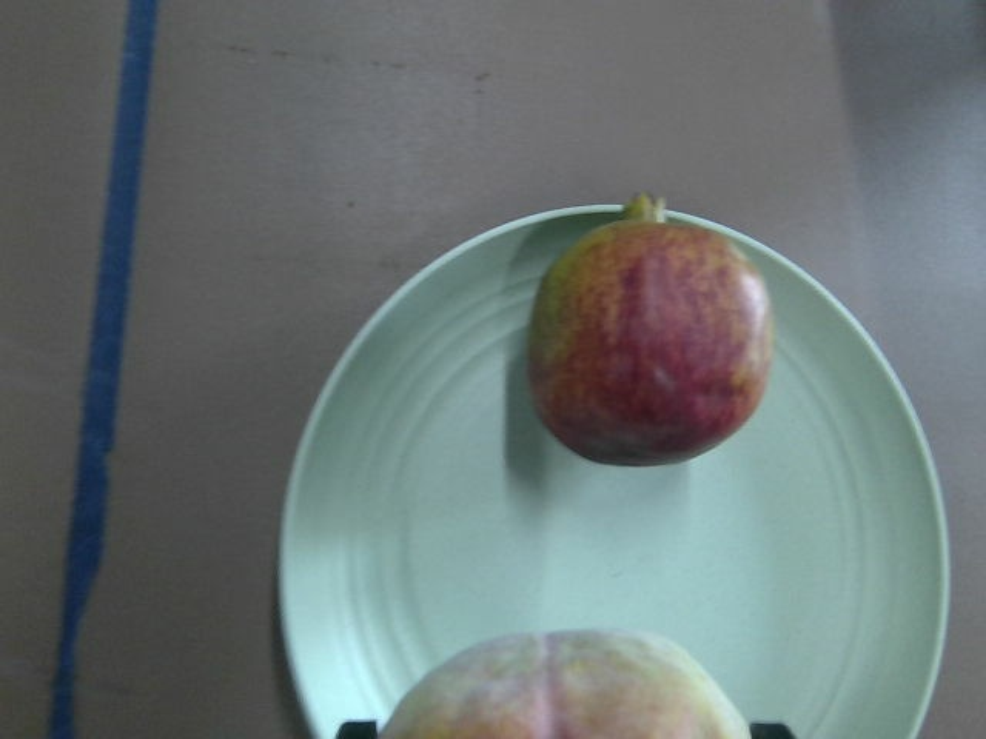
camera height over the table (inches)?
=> The camera is at 9.8 in.
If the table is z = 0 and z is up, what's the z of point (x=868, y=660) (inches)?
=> Its height is 0.7 in.
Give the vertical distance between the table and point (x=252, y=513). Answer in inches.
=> It's 0.0 in up.
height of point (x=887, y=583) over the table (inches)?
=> It's 0.7 in up.
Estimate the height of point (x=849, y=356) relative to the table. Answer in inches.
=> It's 1.0 in up.
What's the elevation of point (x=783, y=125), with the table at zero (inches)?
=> It's 0.0 in up.
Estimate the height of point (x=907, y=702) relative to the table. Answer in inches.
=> Its height is 1.0 in.
